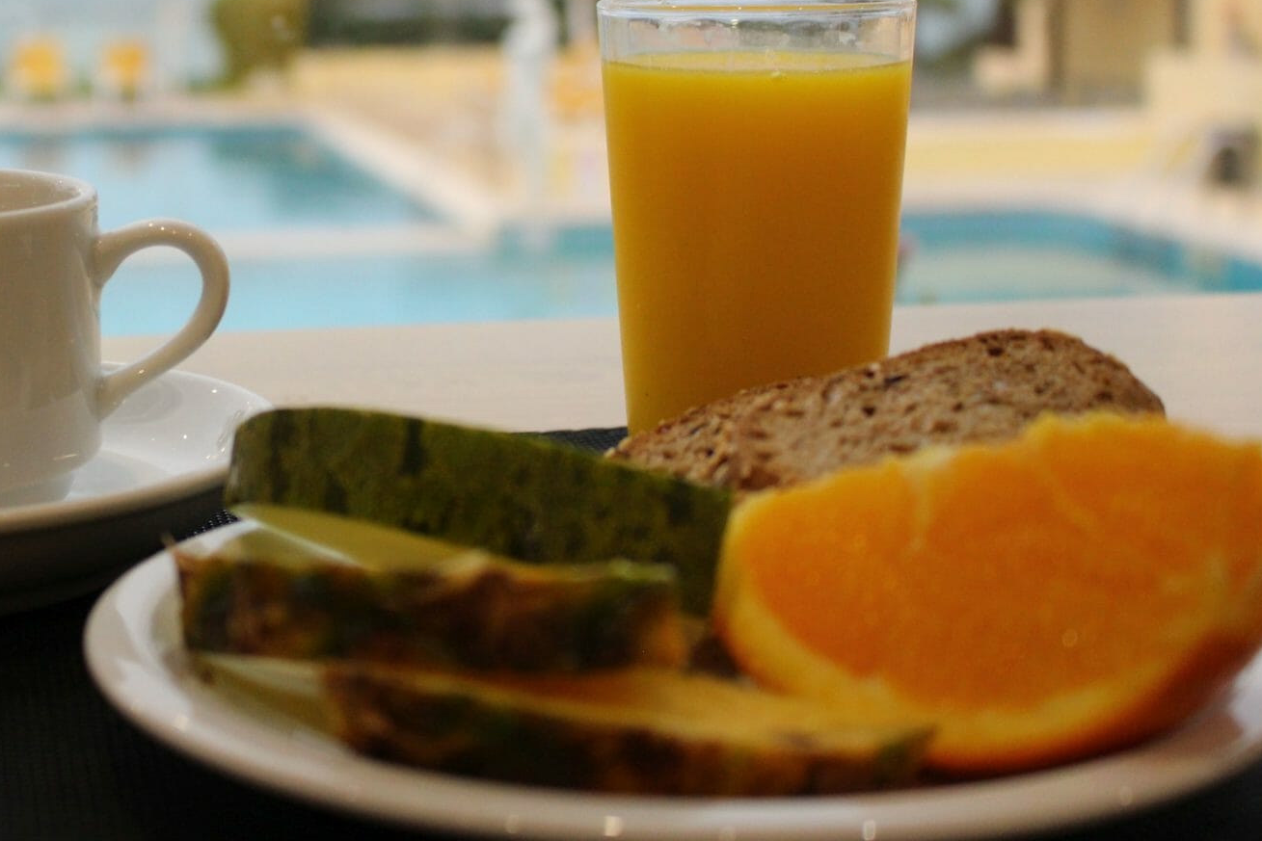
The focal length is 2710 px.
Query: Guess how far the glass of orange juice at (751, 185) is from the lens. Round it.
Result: Its depth is about 60 centimetres.
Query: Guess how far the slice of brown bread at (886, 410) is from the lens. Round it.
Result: Its depth is about 51 centimetres.
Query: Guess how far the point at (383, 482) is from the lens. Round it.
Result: Its depth is about 44 centimetres.
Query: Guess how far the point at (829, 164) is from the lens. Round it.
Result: Its depth is about 60 centimetres.
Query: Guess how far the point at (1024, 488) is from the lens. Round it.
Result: Its depth is about 41 centimetres.
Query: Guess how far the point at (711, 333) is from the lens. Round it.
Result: Its depth is about 61 centimetres.
